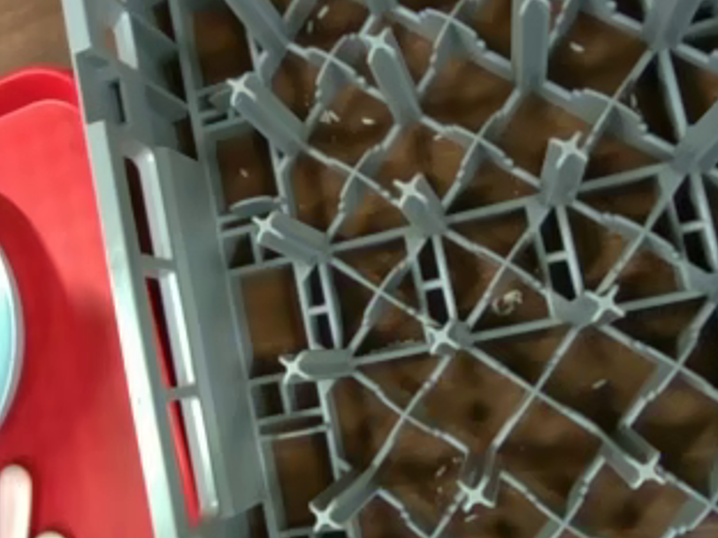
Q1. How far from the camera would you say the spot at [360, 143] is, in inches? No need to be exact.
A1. 14in

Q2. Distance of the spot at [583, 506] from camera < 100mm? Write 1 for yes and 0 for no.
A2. 0

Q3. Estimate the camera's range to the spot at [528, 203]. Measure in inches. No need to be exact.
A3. 13in

